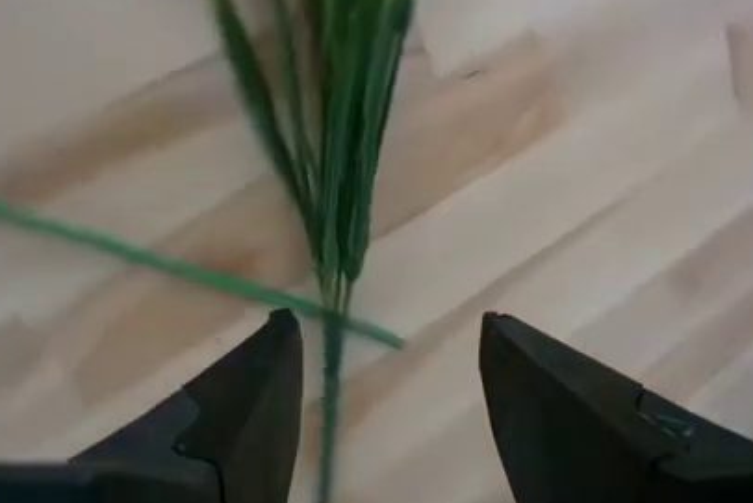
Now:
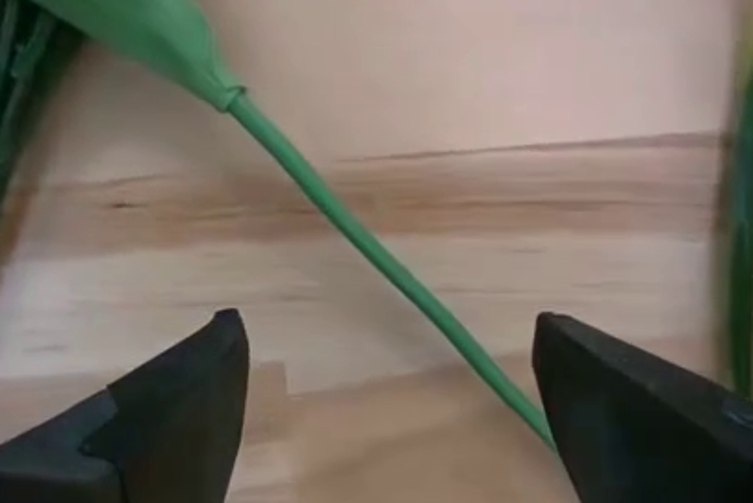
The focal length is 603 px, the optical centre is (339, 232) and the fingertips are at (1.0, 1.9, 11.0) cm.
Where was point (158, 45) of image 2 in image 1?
out of view
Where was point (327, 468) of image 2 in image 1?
[84, 358]
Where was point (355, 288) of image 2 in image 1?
[32, 250]
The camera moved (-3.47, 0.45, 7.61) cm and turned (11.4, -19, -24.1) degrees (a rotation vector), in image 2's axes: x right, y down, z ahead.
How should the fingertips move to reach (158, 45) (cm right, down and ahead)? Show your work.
Same point in image 1: out of view, so can't triangulate
Estimated depth ≈ 10.7 cm
Right of the camera = (x - centre x) * depth / focal length = (158 - 339) * 10.7 / 603 = -3.2 cm
Down from the camera = (y - centre y) * depth / focal length = (45 - 232) * 10.7 / 603 = -3.3 cm
From the fingertips = (right, down, depth) - fingertips = (-3.2, -3.3, 10.7) - (1.0, 1.9, 11.0) = (-4.2, -5.2, -0.3) cm
Between the fingers? no
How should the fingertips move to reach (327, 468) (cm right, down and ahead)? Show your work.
Same point in image 1: (84, 358)
Lens distortion: small
With the camera's turn undone = (84, 358) rotated by (-11.4, 19, 24.1) degrees = (235, 397)
Shift in x = 235 - 327 = -92 px
Pixels from centre = 235 - 339 = -104 px
Depth = (focal length * move right - pixels from centre * move ahead) / shift = (603 * (-3.47) - (-104) * 7.61) / (-92) = (-2092.41 - (-791.44)) / (-92) = -1300.97 / (-92) = 14.1 cm
Right of the camera = (x - centre x) * depth / focal length = (327 - 339) * 14.1 / 603 = -0.3 cm
Down from the camera = (y - centre y) * depth / focal length = (468 - 232) * 14.1 / 603 = 5.5 cm
From the fingertips = (right, down, depth) - fingertips = (-0.3, 5.5, 14.1) - (1.0, 1.9, 11.0) = (-1.3, 3.6, 3.1) cm
Between the fingers? no
